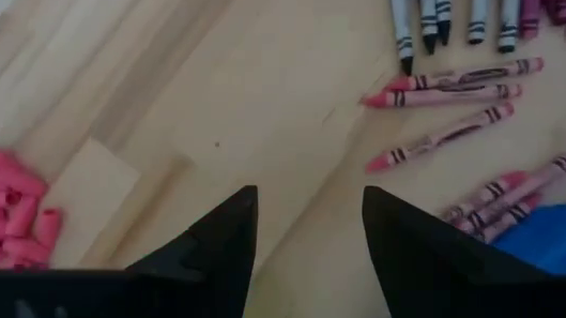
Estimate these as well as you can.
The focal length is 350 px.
Input: After applying np.flipud to the image, which would appear lower, the silvery-grey crayon @ (399, 27) or the pink crayon @ (499, 112)?
Output: the silvery-grey crayon
Input: For a narrow frame that holds only half the photo, left or right, which half should go in so the pink crayon @ (499, 112) is excluded?
Output: left
Input: Suppose someone mistakenly exchanged the positions of the silvery-grey crayon @ (399, 27) and the pink crayon @ (499, 112). Would the silvery-grey crayon @ (399, 27) end up on the right or left of the pink crayon @ (499, 112) from this camera's view?
Output: right
Input: Turn the image a quarter turn counterclockwise. Which of the silvery-grey crayon @ (399, 27) or the pink crayon @ (499, 112) would then be further right?
Output: the pink crayon
